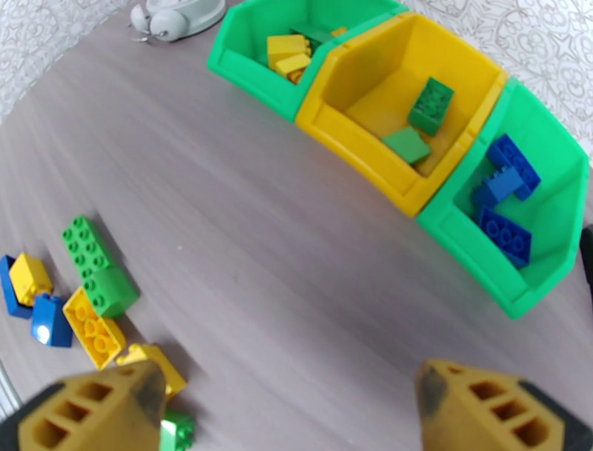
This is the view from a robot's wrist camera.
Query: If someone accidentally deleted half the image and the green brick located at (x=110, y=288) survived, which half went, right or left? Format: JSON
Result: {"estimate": "right"}
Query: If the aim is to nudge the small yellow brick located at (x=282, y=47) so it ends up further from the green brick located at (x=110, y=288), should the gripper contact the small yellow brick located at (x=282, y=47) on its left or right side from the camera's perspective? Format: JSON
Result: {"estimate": "left"}
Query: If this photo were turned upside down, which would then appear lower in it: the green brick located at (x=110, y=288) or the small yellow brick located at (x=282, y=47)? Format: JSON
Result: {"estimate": "the small yellow brick"}
